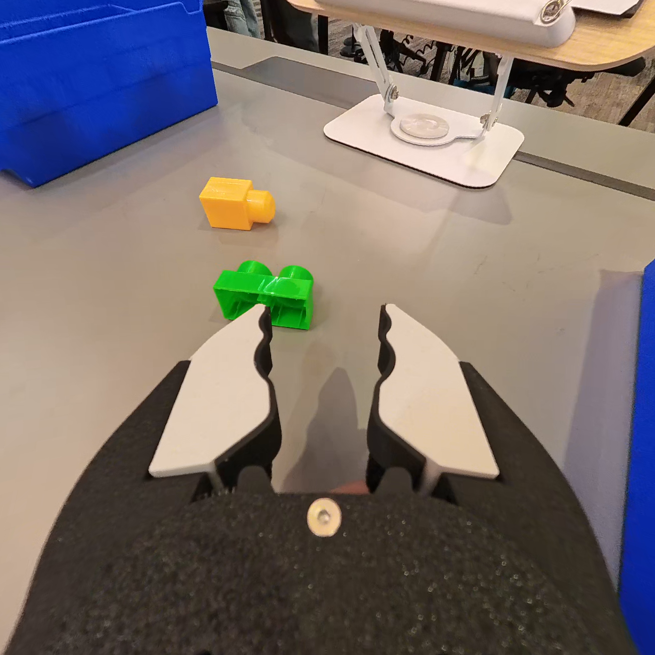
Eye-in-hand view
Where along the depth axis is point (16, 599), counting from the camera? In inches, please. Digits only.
5
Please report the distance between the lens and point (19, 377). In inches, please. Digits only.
7
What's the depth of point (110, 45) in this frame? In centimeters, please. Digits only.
28
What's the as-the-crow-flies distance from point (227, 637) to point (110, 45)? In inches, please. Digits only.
18
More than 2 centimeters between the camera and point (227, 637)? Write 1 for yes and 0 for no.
1
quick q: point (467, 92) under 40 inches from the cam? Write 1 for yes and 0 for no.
1
